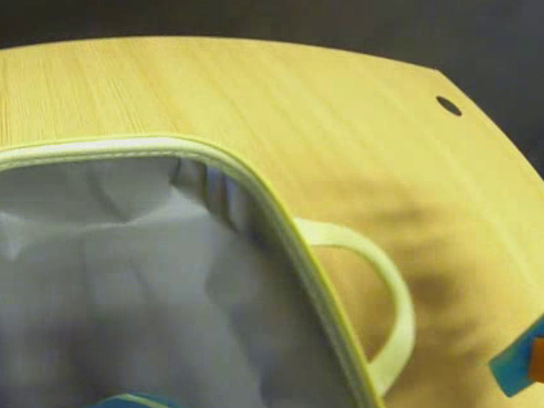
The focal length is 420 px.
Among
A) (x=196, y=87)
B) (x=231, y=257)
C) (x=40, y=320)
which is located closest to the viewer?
(x=40, y=320)

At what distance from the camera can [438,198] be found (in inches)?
20.00

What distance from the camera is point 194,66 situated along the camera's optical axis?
1.648ft

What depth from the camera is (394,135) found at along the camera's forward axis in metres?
0.56

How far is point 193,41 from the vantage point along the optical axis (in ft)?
1.80

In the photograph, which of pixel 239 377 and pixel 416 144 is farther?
pixel 416 144

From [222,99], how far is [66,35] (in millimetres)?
225

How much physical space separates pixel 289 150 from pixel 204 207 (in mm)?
163

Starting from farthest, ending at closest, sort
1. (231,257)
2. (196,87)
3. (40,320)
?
(196,87)
(231,257)
(40,320)

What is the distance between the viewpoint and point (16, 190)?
244 millimetres

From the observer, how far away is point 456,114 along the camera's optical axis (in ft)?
2.41

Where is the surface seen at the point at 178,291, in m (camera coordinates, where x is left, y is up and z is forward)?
(0.065, -0.071, 0.279)

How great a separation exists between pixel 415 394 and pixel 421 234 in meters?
0.20

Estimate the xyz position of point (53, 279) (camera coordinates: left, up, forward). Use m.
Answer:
(0.149, -0.056, 0.247)

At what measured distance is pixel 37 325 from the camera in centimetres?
22.0

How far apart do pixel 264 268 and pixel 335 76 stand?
44.9 cm

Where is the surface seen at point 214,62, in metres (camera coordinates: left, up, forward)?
(0.063, 0.219, 0.526)

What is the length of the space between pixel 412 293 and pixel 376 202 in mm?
120

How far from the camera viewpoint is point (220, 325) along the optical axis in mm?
274

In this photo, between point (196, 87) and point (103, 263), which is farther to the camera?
point (196, 87)

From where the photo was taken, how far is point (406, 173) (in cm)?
51.1

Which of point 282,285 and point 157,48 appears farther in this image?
point 157,48

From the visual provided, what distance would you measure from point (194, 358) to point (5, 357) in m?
0.12
